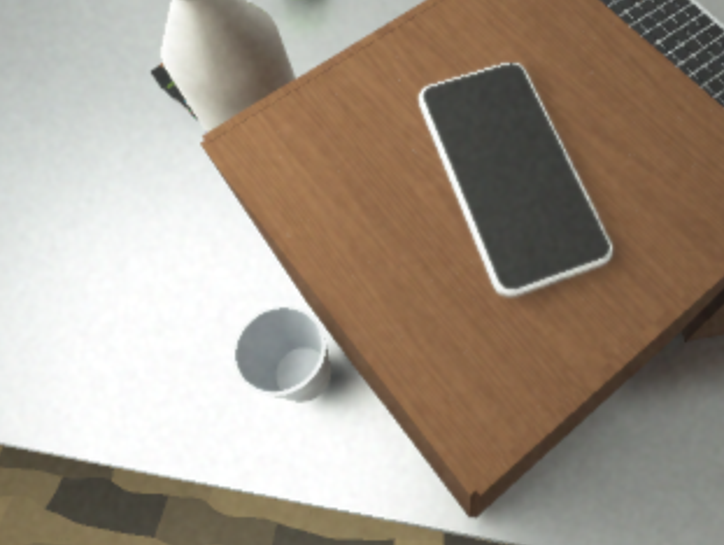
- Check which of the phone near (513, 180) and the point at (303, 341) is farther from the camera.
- the point at (303, 341)
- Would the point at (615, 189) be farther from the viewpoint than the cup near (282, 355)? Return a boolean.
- false
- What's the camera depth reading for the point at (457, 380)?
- 35.9 centimeters
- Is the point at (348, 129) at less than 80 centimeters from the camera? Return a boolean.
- true
